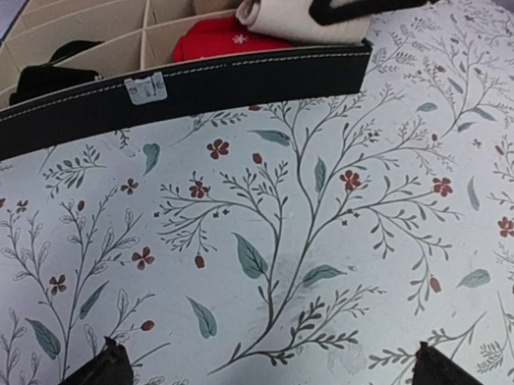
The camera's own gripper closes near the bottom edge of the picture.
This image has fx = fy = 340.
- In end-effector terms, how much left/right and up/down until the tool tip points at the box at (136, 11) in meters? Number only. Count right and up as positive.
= -0.127, +0.135
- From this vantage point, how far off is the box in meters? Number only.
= 0.265
